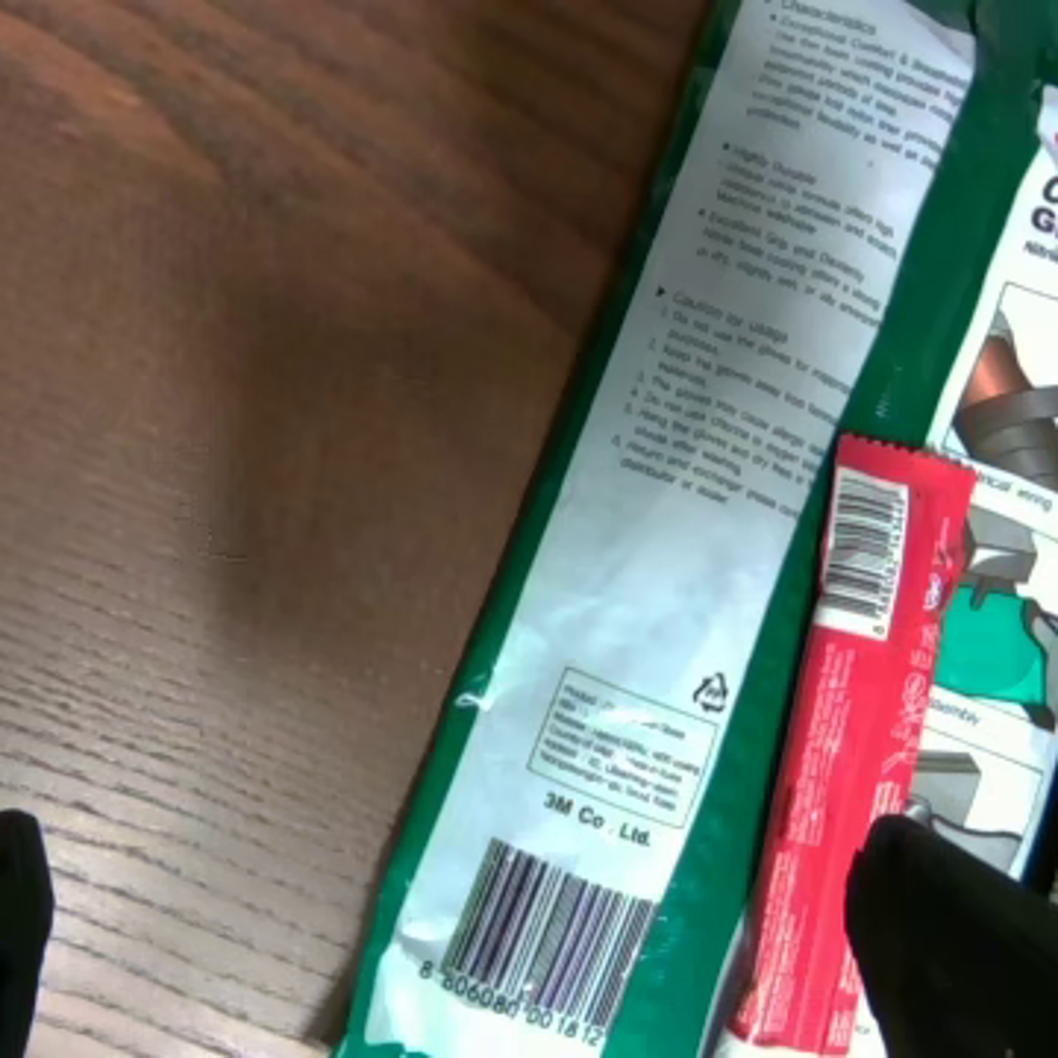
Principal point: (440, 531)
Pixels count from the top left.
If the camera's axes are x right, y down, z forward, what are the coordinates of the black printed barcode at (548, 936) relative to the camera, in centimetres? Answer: (2.1, 8.1, 19.1)
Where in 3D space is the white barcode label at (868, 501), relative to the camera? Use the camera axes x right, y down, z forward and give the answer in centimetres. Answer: (8.7, -0.6, 19.5)
